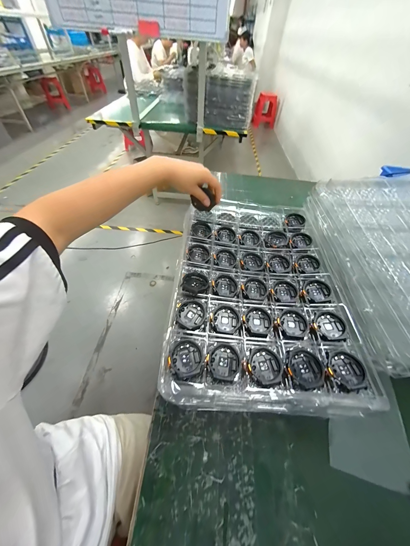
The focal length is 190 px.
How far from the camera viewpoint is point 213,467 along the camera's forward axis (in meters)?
0.289

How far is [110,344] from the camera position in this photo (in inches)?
44.59

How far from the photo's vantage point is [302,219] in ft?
1.644

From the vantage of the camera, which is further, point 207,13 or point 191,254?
point 207,13

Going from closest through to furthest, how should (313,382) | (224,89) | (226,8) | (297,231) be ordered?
(313,382) < (297,231) < (226,8) < (224,89)

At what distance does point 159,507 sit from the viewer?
26.1 cm

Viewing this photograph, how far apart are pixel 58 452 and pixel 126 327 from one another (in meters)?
0.859

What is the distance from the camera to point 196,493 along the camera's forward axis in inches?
10.72

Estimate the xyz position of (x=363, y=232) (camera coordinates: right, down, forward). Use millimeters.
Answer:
(307, -79, 377)

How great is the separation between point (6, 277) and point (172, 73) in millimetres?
2523

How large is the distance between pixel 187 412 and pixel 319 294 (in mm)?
317

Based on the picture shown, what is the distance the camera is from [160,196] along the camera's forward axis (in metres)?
2.001

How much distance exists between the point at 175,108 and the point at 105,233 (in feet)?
4.320

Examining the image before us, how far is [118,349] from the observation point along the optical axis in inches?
43.77

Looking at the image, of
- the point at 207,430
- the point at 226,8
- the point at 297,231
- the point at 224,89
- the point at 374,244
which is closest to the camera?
the point at 207,430

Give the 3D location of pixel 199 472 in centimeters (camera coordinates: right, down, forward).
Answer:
(-0.7, 29.3, 28.6)

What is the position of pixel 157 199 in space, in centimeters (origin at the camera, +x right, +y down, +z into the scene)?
(-49.2, -75.6, 200.6)

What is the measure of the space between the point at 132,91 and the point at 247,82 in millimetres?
725

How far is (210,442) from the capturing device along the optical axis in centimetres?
30.7

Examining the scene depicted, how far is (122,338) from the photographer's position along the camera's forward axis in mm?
1154

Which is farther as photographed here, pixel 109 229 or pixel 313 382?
pixel 109 229

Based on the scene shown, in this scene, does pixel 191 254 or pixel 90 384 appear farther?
pixel 90 384
